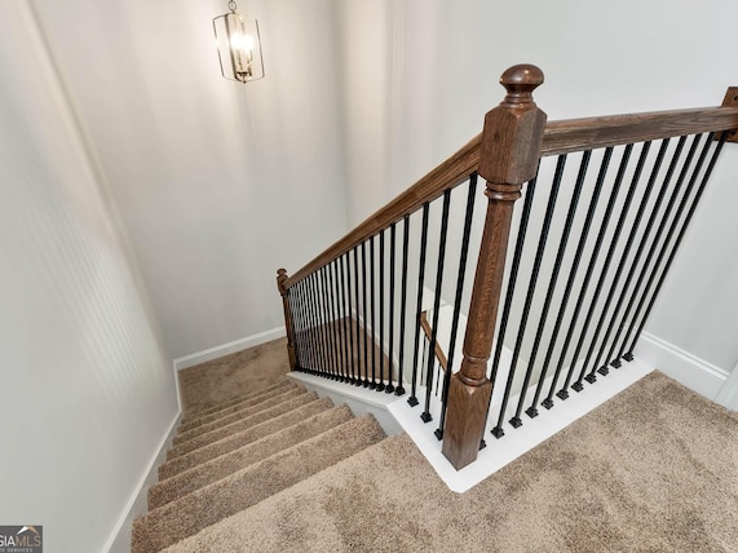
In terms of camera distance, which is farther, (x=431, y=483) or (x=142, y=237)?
(x=142, y=237)

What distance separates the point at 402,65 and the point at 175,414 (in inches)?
131

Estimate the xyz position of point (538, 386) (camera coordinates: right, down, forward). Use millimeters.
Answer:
(632, 412, 1290)

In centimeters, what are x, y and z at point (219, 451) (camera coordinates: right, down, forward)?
(-88, 103, 206)

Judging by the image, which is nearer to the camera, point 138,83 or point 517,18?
point 517,18

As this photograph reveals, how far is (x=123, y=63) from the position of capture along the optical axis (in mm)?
2655

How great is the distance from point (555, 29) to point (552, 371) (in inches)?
72.4

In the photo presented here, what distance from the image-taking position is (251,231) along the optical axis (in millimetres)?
3660

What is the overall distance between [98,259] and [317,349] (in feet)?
5.48

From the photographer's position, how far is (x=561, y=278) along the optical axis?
192cm

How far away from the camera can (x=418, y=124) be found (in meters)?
2.64

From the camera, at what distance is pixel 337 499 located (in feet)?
3.54

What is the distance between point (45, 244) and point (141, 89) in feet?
6.43

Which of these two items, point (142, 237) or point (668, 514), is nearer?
point (668, 514)

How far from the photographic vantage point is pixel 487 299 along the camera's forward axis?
85cm

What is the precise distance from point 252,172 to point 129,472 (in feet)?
8.57

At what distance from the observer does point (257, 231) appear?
12.1 feet

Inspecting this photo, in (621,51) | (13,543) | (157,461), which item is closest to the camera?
(13,543)

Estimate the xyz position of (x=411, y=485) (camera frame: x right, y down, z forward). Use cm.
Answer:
(14, 66, 110)

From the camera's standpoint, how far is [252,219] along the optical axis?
3.61 metres

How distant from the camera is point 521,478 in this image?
1111 millimetres

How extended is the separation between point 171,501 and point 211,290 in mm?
2432

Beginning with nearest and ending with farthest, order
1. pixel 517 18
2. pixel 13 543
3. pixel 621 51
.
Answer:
pixel 13 543 < pixel 621 51 < pixel 517 18
